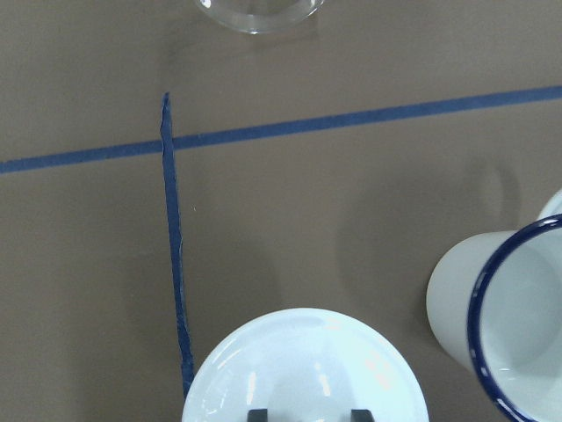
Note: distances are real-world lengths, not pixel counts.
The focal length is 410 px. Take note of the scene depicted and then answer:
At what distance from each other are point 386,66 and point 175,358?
0.270 m

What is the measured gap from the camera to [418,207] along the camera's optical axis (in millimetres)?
298

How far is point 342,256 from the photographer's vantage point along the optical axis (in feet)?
0.983

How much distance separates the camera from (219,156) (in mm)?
311

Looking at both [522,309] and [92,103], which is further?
[92,103]

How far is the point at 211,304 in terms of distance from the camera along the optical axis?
0.305 m

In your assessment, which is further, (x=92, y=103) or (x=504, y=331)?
(x=92, y=103)

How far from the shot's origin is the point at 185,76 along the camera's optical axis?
0.318 m

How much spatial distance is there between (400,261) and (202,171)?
0.533 ft

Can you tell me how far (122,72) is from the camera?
322 millimetres

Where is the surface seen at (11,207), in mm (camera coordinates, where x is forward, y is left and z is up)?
(323, 214, 4)

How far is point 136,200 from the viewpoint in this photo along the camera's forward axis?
1.031 feet

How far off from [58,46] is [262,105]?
0.175 metres

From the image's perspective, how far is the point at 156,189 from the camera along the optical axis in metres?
0.314

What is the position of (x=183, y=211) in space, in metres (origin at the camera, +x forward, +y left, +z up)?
(0.311, 0.074, 0.001)

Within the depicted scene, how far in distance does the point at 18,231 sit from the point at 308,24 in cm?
27.9

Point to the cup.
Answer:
(303, 370)

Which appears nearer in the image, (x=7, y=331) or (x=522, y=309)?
(x=522, y=309)
